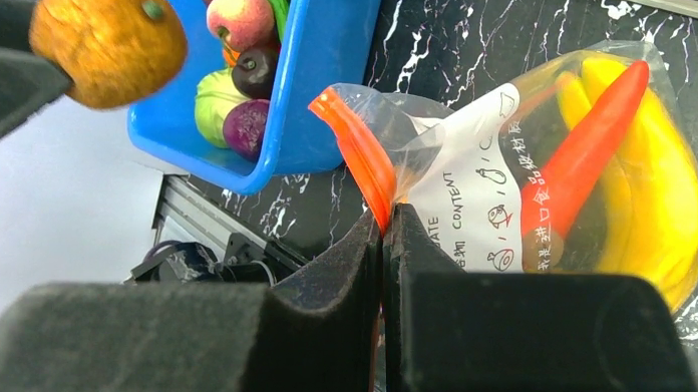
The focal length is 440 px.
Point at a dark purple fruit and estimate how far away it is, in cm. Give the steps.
Position in the image: (255, 67)
Opposite edges: (248, 96), (259, 48)
Span in the image = sqrt((259 - 248)^2 + (96 - 48)^2) = 49 px
Real span: about 5.4 cm
Depth = focal length * real span / span in the image = 440 * 5.4 / 49 = 48.5 cm
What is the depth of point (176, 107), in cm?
56.2
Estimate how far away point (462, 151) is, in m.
0.15
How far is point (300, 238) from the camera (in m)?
0.52
